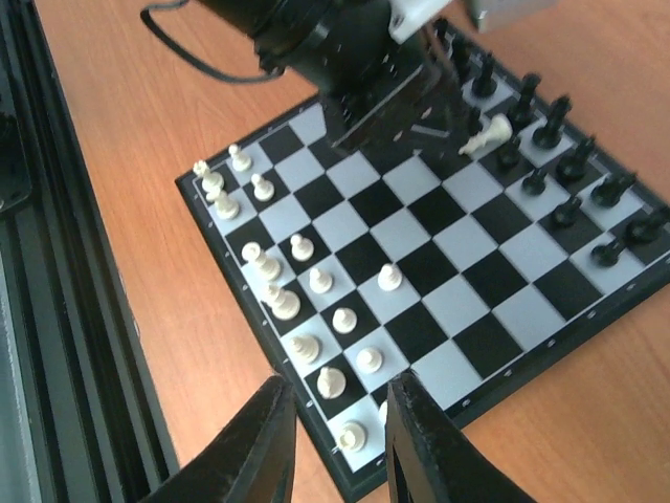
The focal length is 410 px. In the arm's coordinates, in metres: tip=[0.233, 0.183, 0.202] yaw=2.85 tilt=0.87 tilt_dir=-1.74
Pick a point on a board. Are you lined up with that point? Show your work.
Board: at (504, 290)
Where the gripper would land, going straight down: (385, 418)
Error right in the picture ≈ 0.082 m
Error up in the picture ≈ 0.078 m
Picture right, in the arm's axes = (cos(yaw), sin(yaw)) = (cos(2.85), sin(2.85)) = (-0.958, 0.287)
Picture up, in the arm's axes = (-sin(yaw), cos(yaw)) = (-0.287, -0.958)
Move = error right × picture right + error up × picture up = 0.082 × (-0.958, 0.287) + 0.078 × (-0.287, -0.958) = (-0.101, -0.051) m
Goal = tip + move = (0.233, 0.183) + (-0.101, -0.051) = (0.132, 0.132) m
Distance to move = √((-0.101)² + (-0.051)²) = 0.113 m
Lined up (within 0.02 m)? 0.113 ≥ 0.02, so no
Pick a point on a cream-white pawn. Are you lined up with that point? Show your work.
Cream-white pawn: at (268, 266)
Where the gripper would land, going straight down: (385, 418)
Error right in the picture ≈ -0.077 m
Error up in the picture ≈ 0.099 m
Picture right, in the arm's axes = (cos(yaw), sin(yaw)) = (cos(2.85), sin(2.85)) = (-0.958, 0.287)
Picture up, in the arm's axes = (-sin(yaw), cos(yaw)) = (-0.287, -0.958)
Move = error right × picture right + error up × picture up = -0.077 × (-0.958, 0.287) + 0.099 × (-0.287, -0.958) = (0.045, -0.117) m
Goal = tip + move = (0.233, 0.183) + (0.045, -0.117) = (0.278, 0.066) m
Distance to move = √(0.045² + (-0.117)²) = 0.125 m
Lined up (within 0.02 m)? 0.125 ≥ 0.02, so no
